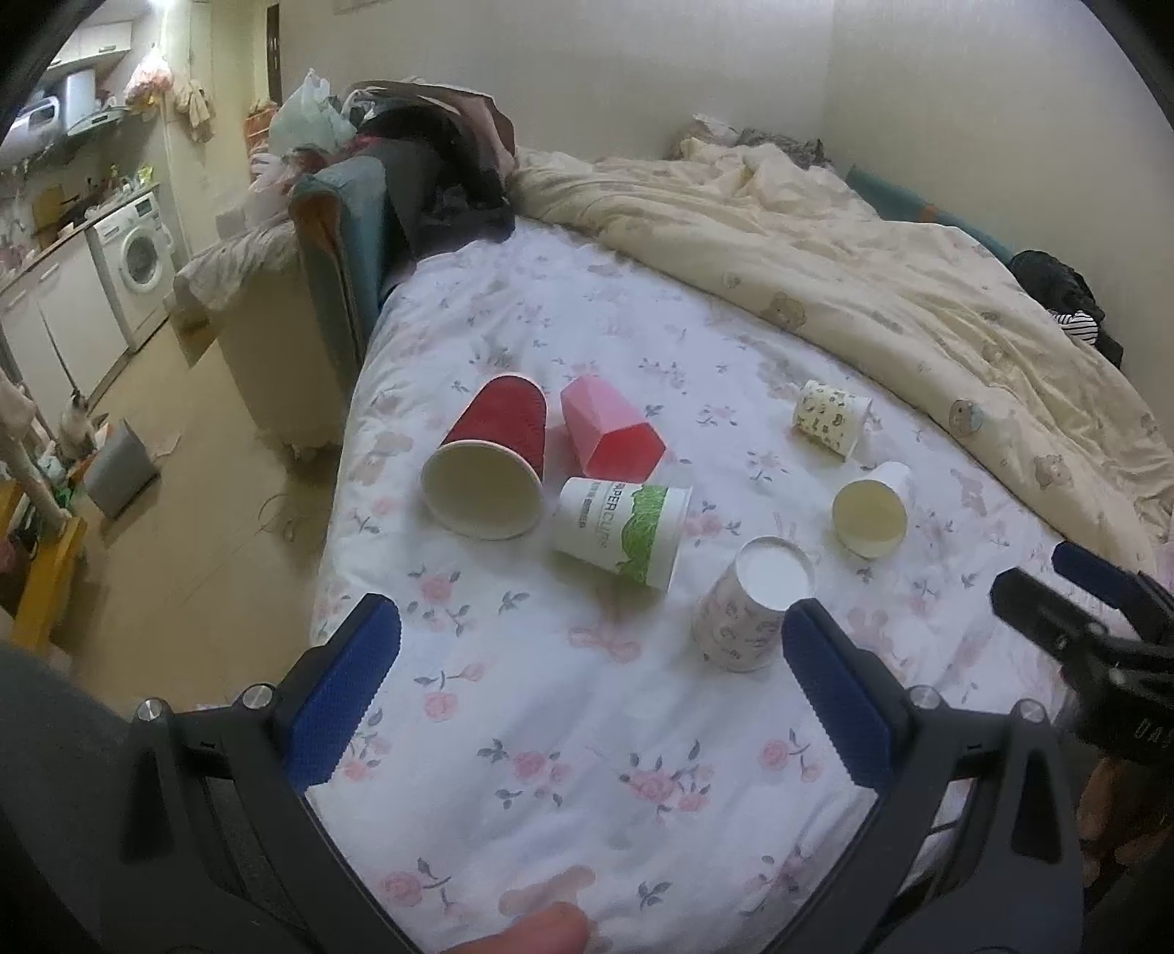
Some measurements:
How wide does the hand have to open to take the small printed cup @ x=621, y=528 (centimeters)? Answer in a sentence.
The real-world width of the small printed cup @ x=621, y=528 is close to 7.8 cm.

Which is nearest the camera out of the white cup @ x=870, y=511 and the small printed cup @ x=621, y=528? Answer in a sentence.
Between the white cup @ x=870, y=511 and the small printed cup @ x=621, y=528, the one closer to the camera is the small printed cup.

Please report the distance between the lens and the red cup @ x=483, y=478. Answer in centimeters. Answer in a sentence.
Looking through the camera, the red cup @ x=483, y=478 is about 29.2 cm away.

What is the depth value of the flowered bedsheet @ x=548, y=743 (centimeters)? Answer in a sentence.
The camera sees the flowered bedsheet @ x=548, y=743 at a depth of 21.9 cm.

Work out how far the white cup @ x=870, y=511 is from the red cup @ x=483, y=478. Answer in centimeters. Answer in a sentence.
A straight line from the white cup @ x=870, y=511 to the red cup @ x=483, y=478 would be 30.2 cm long.

